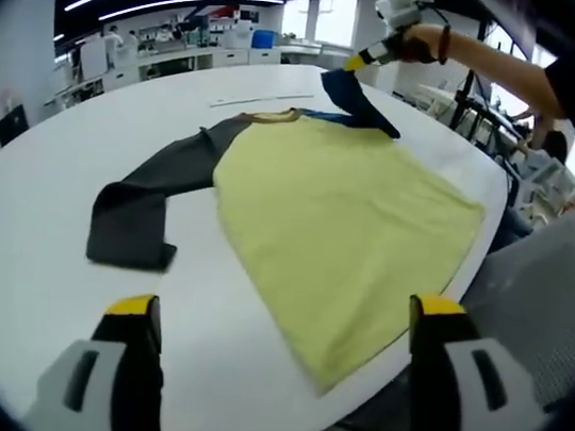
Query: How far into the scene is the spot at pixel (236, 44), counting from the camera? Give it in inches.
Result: The camera is 74.1 in from the spot at pixel (236, 44).
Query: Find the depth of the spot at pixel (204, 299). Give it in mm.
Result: About 169 mm from the camera.
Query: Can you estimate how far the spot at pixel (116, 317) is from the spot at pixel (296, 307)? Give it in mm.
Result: The distance is about 134 mm.
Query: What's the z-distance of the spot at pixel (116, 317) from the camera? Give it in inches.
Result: 2.8 in, roughly.
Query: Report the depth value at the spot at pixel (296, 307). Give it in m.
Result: About 0.173 m from the camera.
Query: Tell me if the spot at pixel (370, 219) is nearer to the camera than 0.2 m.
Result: no
